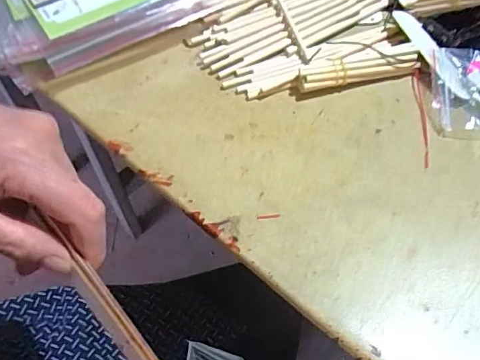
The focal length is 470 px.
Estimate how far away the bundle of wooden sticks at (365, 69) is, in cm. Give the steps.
Endpoints: (298, 78), (419, 55)
Actual size ≈ 10.1 cm
Apparent size = sqrt((419 - 298)^2 + (78 - 55)^2) = 123 px
Depth = focal length * actual size / apparent size = 470 * 10.1 / 123 = 38.6 cm
